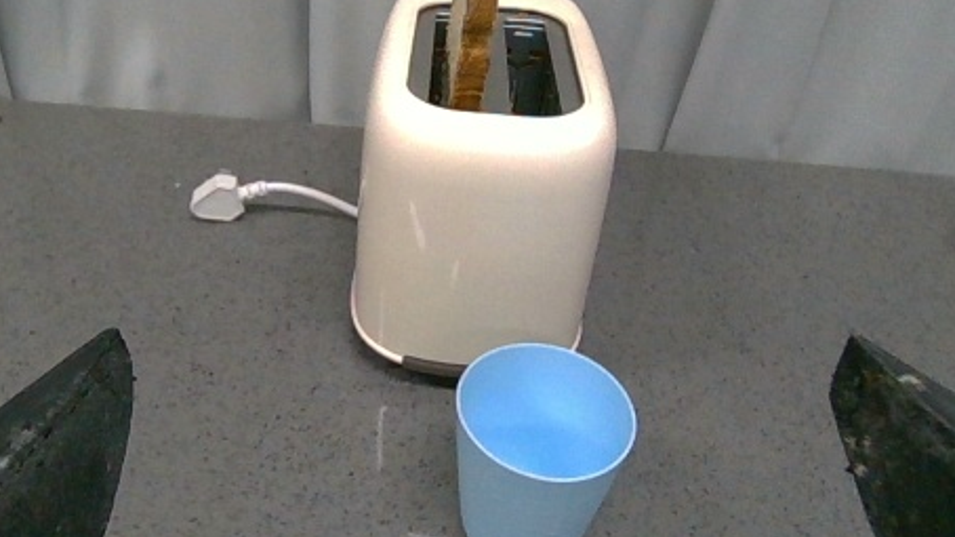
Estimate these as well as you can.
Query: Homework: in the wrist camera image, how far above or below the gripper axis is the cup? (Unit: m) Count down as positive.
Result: 0.23
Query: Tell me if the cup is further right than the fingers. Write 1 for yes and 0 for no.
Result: 1
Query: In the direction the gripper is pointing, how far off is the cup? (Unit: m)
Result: 0.22
